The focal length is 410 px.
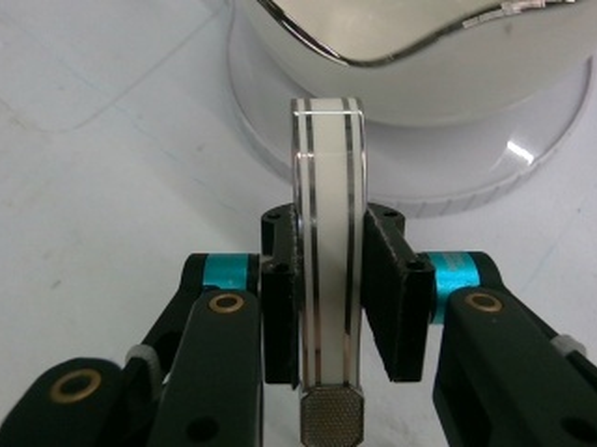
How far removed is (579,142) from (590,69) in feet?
0.104

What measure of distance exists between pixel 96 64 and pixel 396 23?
0.174 metres

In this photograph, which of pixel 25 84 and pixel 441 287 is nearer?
pixel 441 287

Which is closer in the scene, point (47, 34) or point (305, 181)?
point (305, 181)

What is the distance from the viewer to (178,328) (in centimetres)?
7.4

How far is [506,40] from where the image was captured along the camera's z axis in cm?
10.2

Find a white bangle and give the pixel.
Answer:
[327,231]

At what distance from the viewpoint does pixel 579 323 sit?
0.159 meters

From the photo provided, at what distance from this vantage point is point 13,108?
8.12 inches

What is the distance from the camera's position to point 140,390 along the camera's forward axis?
61mm

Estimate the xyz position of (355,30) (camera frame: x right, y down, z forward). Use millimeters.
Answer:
(16, -56, 117)

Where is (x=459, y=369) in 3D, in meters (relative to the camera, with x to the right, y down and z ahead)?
(0.027, 0.025, 0.069)

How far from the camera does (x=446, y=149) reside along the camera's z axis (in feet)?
0.562

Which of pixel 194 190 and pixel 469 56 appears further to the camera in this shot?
pixel 194 190

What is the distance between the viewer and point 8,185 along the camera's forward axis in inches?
7.52

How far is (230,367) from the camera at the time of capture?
0.056m

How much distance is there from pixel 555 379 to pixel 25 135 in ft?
0.773

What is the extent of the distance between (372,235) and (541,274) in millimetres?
112
